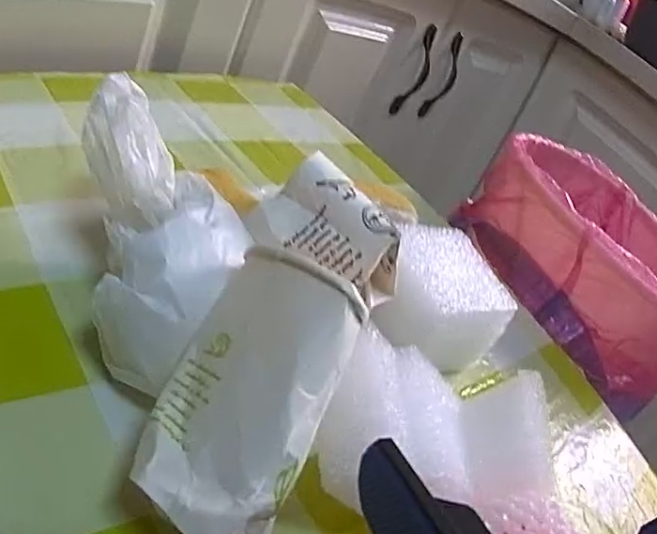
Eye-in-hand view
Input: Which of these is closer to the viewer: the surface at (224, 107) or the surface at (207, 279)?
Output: surface at (207, 279)
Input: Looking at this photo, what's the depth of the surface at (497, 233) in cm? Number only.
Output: 44.2
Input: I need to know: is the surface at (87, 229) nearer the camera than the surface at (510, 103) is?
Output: Yes.
